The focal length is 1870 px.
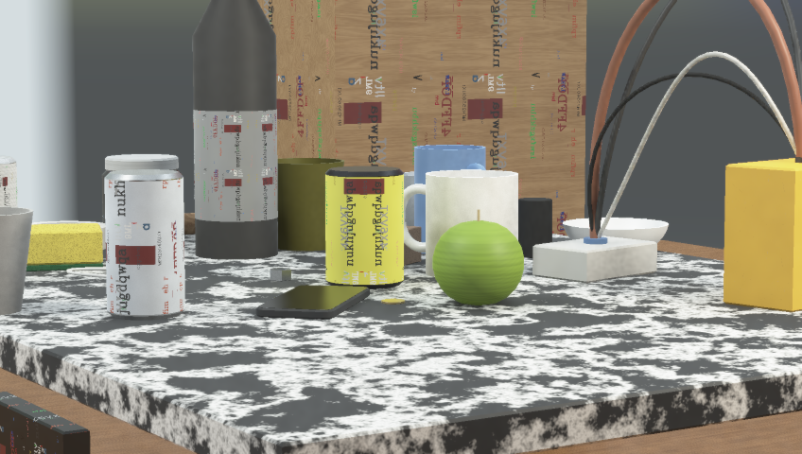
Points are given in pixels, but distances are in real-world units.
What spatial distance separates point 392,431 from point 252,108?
2.755 ft

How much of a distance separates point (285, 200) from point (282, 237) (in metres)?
0.043

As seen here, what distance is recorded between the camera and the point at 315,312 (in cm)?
157.2

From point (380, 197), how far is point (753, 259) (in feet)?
1.136

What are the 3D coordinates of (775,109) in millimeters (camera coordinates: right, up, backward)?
(331, 104, -1654)

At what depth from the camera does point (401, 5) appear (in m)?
4.131

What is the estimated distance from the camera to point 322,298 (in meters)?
1.636

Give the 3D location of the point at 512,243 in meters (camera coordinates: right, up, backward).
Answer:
(0.097, -0.014, -1.628)

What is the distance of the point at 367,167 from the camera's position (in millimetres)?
1777

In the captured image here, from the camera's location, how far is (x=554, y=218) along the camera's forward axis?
4416 mm

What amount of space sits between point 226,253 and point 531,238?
0.320 meters

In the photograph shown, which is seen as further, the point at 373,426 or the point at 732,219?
the point at 732,219

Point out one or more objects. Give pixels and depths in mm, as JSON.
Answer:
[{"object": "nut", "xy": [280, 274], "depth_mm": 1800}, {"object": "can", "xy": [364, 226], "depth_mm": 1735}]

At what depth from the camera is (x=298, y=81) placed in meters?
4.194

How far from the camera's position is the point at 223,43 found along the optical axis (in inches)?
76.16

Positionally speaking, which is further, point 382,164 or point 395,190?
point 382,164

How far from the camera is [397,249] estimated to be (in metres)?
1.754

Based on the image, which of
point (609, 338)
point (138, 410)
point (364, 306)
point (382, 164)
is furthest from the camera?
point (382, 164)
